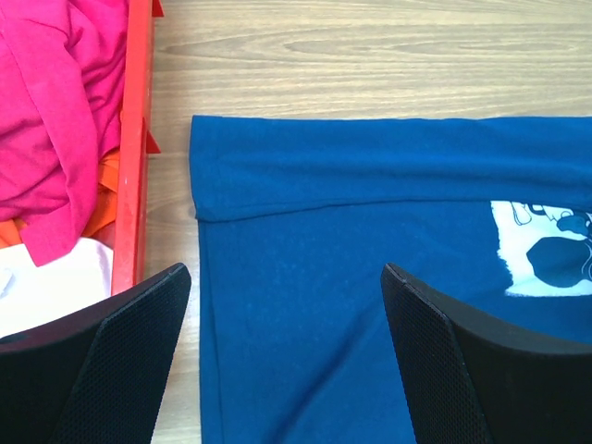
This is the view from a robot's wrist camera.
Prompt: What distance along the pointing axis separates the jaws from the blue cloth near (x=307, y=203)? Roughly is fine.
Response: ~14 centimetres

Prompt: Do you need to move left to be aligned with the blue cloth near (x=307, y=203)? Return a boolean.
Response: False

